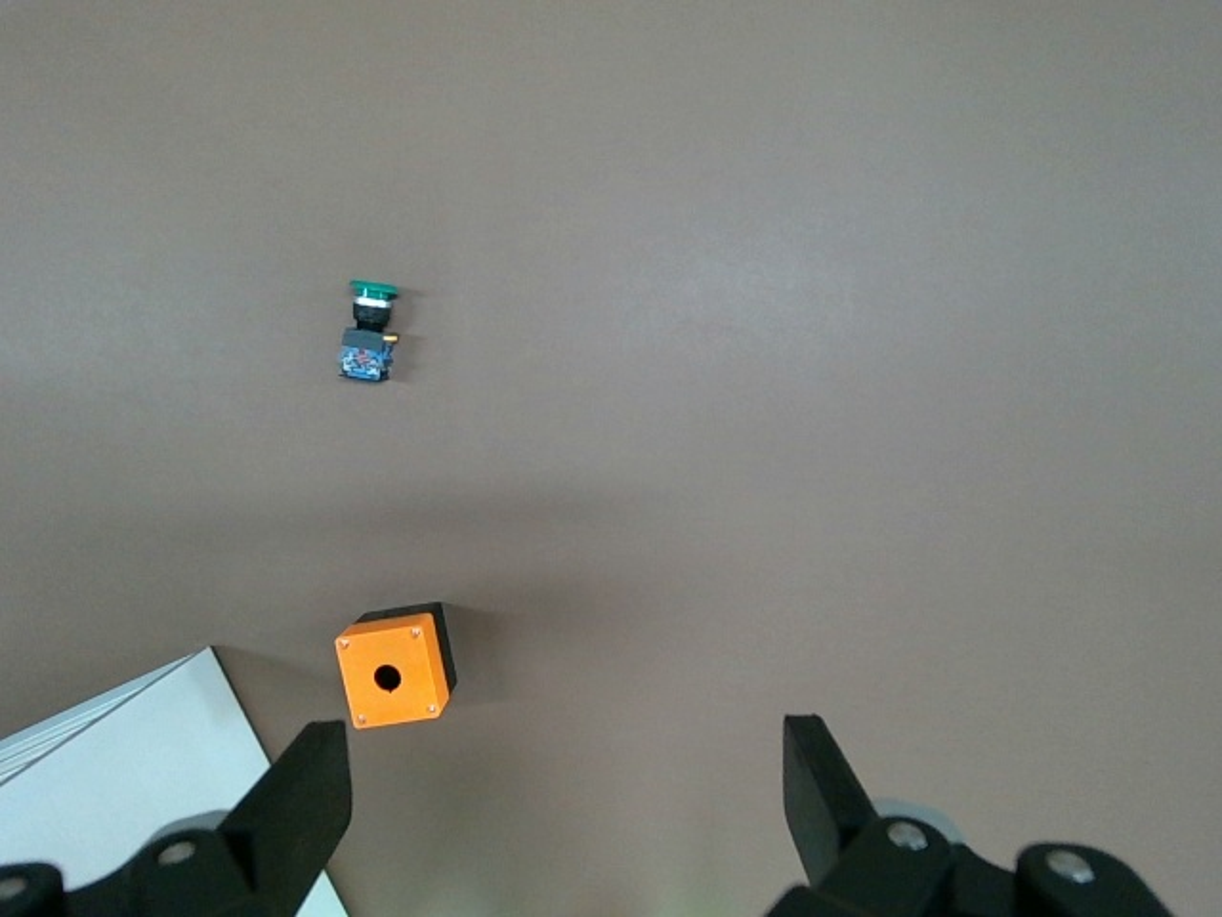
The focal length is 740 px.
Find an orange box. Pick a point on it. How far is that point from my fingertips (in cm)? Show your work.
Where the fingertips would meet: at (566, 730), depth ~ 16.4 cm
Orange box: at (396, 660), depth ~ 58.5 cm
Forward = object depth - fingertip depth = 58.5 - 16.4 = 42.1 cm
Right of the fingertips ~ -16.3 cm
Down from the fingertips ~ 9.8 cm
Straight-line distance = sqrt(forward**2 + right**2 + down**2) = sqrt(42.1**2 + (-16.3)**2 + 9.8**2) = 46.2 cm
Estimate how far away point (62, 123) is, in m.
0.600
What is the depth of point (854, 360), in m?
0.610
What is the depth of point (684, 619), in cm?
64.1
